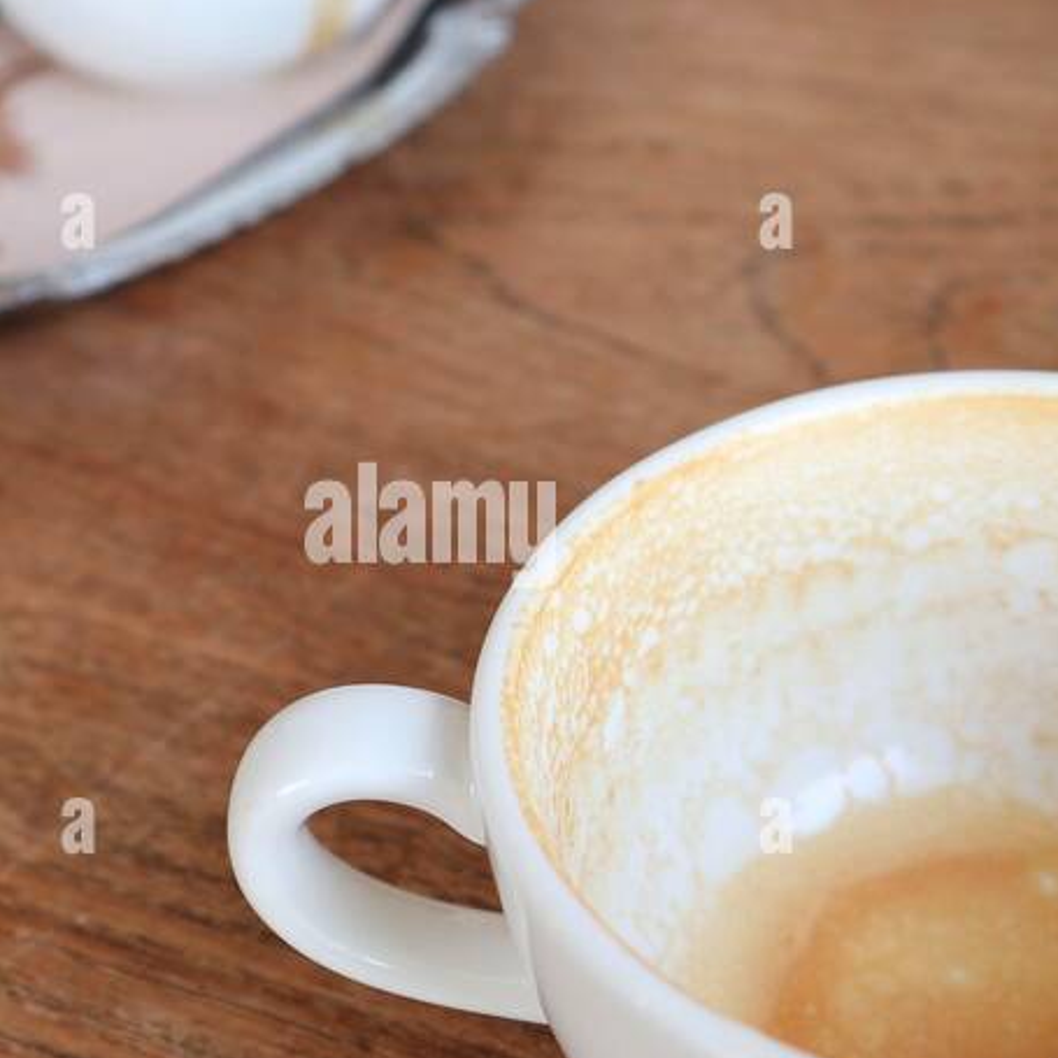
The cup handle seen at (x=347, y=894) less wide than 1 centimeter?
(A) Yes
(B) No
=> (B) No
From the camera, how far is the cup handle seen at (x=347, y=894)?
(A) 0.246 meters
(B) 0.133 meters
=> (A) 0.246 meters
